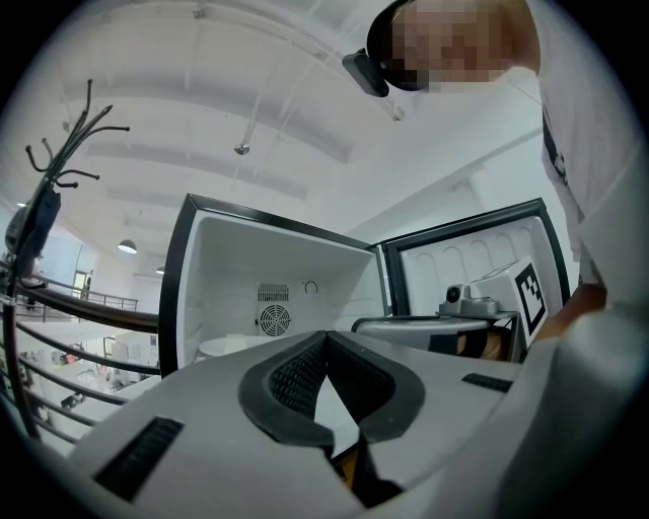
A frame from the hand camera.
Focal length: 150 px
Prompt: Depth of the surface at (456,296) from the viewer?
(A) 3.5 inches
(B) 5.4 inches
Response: (B)

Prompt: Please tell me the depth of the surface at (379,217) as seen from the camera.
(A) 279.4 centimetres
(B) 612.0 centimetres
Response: (A)

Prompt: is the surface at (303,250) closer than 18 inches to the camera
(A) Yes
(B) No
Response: (A)

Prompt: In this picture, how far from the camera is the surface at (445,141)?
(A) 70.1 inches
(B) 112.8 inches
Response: (A)

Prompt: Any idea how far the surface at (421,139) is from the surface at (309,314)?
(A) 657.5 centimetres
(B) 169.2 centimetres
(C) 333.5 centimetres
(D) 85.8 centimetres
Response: (C)

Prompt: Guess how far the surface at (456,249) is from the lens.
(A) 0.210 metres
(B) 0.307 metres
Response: (B)

